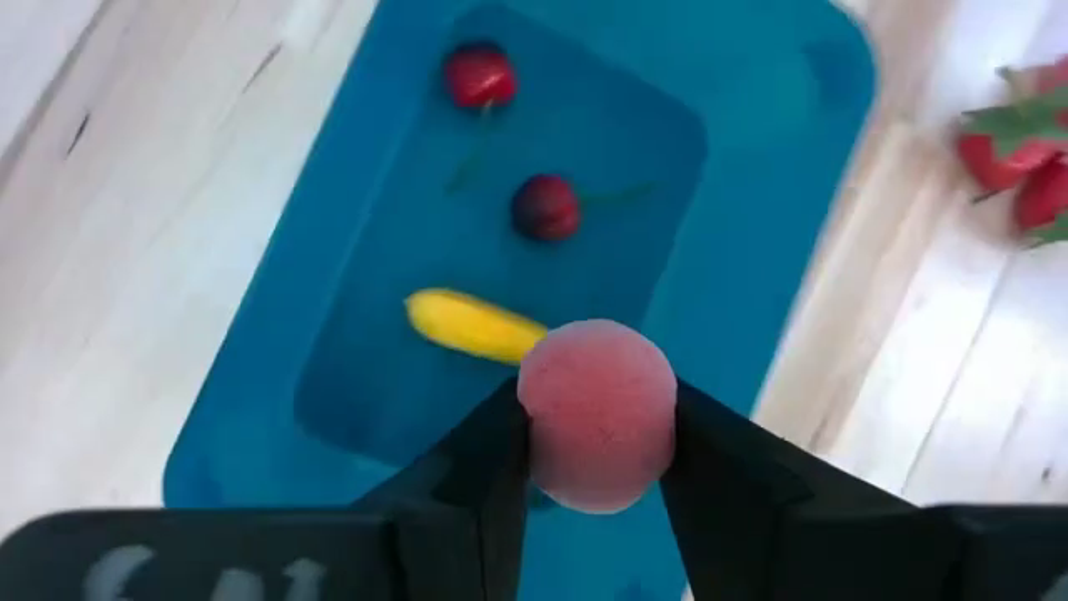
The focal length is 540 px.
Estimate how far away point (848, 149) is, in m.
0.16
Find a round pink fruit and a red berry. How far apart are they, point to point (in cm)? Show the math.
Round pink fruit: pixel (596, 414), depth ~ 8.6 cm
Red berry: pixel (479, 75), depth ~ 16.8 cm
Offset in the image plane ~ 9.3 cm
Depth offset = 16.8 - 8.6 = 8.2 cm
Total distance = sqrt(offset in the image plane**2 + depth offset**2) = sqrt(9.3**2 + 8.2**2) = 12.4 cm
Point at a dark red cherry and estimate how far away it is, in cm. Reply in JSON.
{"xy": [546, 207], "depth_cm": 17.8}
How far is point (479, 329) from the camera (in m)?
0.17
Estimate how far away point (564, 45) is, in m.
0.19
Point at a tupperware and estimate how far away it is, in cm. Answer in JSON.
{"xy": [760, 219], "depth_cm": 17.0}
